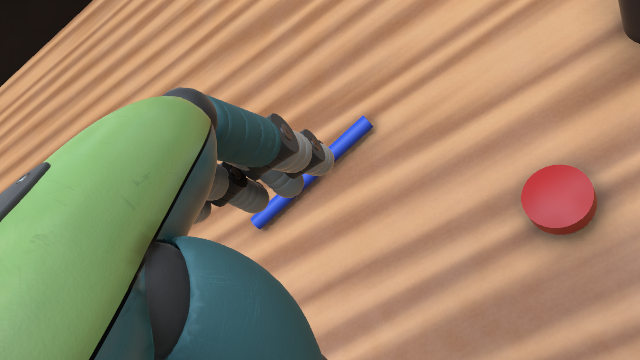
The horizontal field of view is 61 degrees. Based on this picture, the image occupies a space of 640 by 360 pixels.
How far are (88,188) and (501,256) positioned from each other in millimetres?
330

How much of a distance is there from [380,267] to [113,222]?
0.347 meters

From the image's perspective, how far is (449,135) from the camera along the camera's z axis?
1.433 ft

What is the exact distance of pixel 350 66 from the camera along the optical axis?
0.527 meters

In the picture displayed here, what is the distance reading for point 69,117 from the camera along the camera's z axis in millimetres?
794

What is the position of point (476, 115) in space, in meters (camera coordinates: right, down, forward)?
(0.124, -0.051, 0.431)

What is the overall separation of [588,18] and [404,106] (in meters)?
0.155

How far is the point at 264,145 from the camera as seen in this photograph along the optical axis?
16.8cm

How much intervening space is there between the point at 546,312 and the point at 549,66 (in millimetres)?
186

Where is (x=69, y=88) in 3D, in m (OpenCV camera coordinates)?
(-0.383, -0.140, 0.830)

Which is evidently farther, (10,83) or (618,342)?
(10,83)

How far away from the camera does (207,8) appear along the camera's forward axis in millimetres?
707

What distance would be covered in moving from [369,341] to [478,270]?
9.7 cm

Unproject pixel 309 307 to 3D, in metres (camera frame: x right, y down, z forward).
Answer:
(-0.009, 0.105, 0.445)

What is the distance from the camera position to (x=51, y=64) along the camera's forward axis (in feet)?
2.952

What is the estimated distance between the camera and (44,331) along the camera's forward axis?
0.074 metres

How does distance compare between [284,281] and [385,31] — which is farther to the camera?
[385,31]

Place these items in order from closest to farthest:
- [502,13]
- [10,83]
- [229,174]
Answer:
1. [229,174]
2. [502,13]
3. [10,83]

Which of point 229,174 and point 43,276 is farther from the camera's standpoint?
point 229,174

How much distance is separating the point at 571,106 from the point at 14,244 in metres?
0.389

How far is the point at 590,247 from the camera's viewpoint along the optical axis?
34.8 centimetres

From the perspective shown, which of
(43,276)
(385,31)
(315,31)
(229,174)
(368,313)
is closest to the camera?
(43,276)

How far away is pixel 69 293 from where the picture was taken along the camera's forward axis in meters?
0.079
